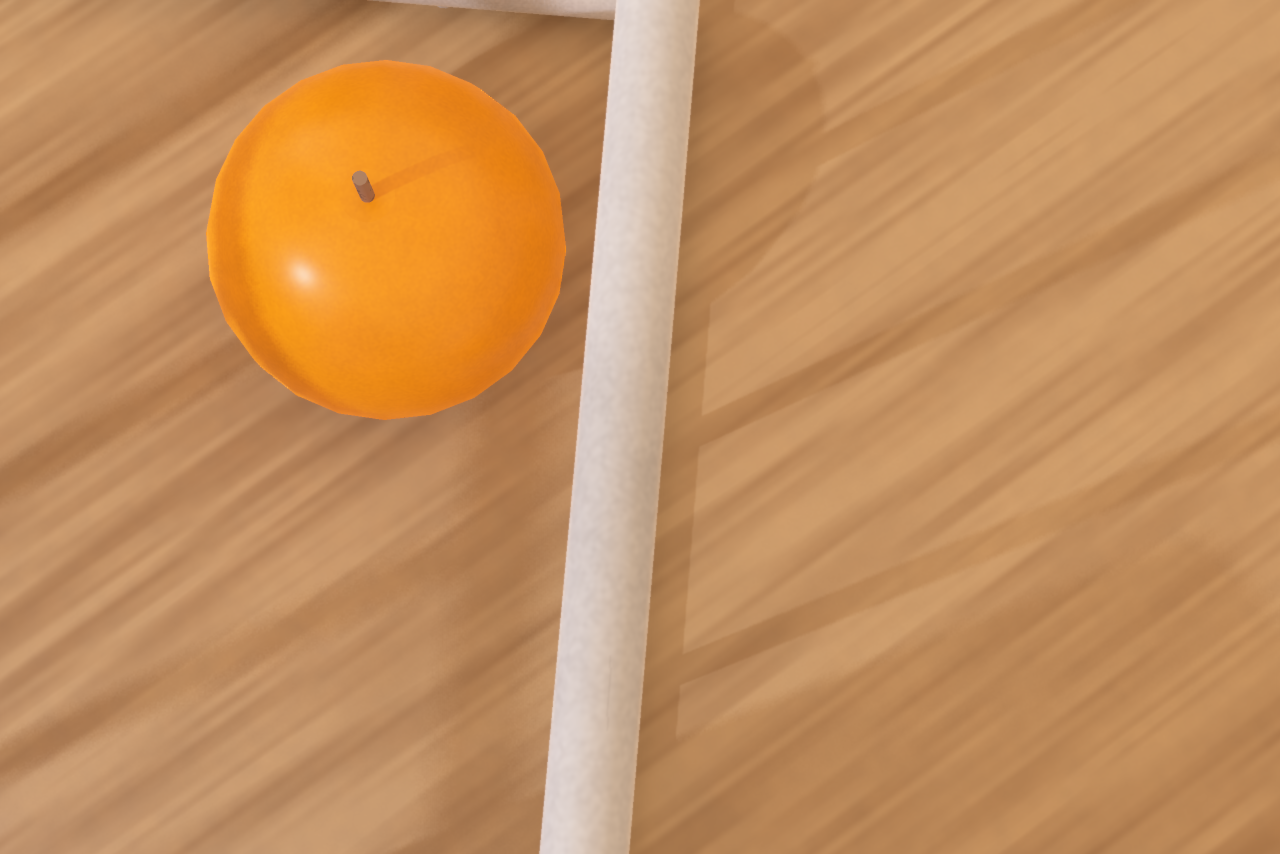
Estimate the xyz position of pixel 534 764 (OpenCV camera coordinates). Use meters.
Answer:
(-0.020, 0.064, 0.389)

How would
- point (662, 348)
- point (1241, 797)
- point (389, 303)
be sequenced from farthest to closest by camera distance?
1. point (1241, 797)
2. point (389, 303)
3. point (662, 348)

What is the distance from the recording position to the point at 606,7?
0.41 meters

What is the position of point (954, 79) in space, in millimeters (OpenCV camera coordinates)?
(63, -69, 412)

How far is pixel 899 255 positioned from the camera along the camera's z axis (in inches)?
15.99

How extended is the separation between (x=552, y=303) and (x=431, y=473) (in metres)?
0.05

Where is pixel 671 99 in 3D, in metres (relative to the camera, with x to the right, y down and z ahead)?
(0.003, -0.030, 0.191)

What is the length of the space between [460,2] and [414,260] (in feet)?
0.27

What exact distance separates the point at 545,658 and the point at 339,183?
4.01 inches

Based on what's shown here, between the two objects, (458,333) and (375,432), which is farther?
(375,432)

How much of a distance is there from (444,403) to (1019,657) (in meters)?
0.12

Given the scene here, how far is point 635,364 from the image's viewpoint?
0.19 meters

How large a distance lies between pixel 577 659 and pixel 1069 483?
0.23 meters

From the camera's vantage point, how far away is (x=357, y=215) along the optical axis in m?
0.35

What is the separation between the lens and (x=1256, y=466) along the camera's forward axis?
1.310 ft

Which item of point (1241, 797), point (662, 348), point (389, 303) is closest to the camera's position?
point (662, 348)

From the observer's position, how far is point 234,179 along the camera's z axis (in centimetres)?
35.7

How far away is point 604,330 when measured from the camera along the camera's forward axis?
188 mm

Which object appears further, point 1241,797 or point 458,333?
point 1241,797

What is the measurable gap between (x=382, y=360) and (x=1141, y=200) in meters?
0.16

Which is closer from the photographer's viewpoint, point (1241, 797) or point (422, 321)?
point (422, 321)

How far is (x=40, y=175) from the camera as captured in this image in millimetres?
408

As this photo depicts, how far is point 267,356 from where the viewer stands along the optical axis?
1.186 feet
